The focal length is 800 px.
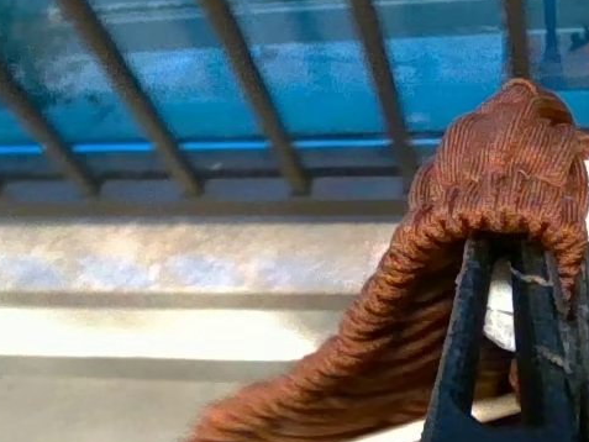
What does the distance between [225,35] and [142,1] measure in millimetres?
89

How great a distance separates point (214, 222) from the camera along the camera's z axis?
3.267 ft

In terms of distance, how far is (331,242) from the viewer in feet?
3.008

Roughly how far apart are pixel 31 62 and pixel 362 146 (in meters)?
0.347

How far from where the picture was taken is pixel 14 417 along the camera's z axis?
129.8 cm

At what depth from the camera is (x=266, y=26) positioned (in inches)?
29.78

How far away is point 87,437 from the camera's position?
123.5 centimetres

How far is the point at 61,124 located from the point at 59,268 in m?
0.195

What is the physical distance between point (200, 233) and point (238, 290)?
105 mm

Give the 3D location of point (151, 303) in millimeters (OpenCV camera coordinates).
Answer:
(-164, 99, 1022)

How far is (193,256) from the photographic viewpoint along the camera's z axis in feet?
3.271

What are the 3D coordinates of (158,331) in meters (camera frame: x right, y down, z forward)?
(-0.172, 0.147, 1.129)

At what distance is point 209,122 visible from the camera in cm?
90.0

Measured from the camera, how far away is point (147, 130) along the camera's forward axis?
882 mm

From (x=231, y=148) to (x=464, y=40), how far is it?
321mm

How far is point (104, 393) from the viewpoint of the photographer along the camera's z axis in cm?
127.2

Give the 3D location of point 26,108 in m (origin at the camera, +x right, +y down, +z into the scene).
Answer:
(-0.278, -0.122, 0.939)
